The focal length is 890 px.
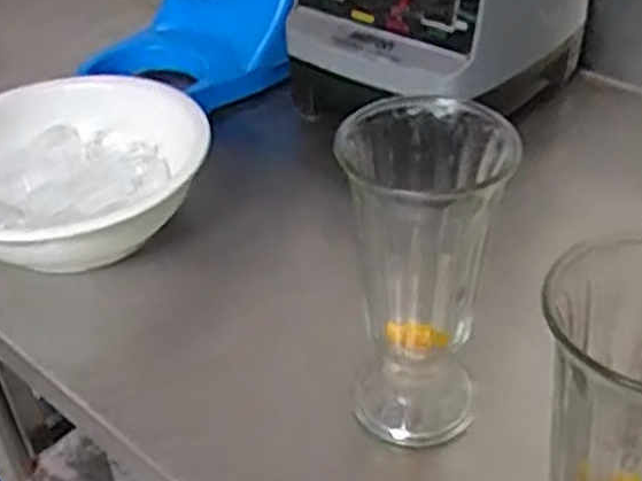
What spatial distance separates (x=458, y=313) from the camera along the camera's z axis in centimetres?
47.8

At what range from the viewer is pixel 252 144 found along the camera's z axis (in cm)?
79.6

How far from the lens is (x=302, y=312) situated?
58.2 centimetres

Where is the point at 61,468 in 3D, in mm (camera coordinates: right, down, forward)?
(-297, 262, 1025)

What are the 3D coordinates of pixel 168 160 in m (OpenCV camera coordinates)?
(-0.123, -0.065, 0.722)

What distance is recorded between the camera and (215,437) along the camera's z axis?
1.747 ft

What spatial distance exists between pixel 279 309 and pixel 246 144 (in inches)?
9.50

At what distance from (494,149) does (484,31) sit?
288mm

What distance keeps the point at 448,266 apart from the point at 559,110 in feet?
1.443

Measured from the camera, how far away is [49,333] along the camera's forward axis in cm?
62.1

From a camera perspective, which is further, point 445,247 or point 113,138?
point 113,138

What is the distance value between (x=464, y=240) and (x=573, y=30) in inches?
17.50

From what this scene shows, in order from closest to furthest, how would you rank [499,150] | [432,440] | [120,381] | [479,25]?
1. [499,150]
2. [432,440]
3. [120,381]
4. [479,25]

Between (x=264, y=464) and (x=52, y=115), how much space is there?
359 millimetres

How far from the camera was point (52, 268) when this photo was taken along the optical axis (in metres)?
0.636

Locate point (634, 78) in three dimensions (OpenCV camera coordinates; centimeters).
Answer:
(36.0, -18.6, 102.3)

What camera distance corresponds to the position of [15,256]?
60.4 cm

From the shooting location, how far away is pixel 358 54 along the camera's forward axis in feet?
2.416

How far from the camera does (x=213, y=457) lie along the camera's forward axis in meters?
0.525

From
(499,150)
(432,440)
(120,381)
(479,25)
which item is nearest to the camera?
(499,150)

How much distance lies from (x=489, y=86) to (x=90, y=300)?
14.20 inches

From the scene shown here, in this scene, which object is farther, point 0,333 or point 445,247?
point 0,333

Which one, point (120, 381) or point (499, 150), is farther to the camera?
point (120, 381)
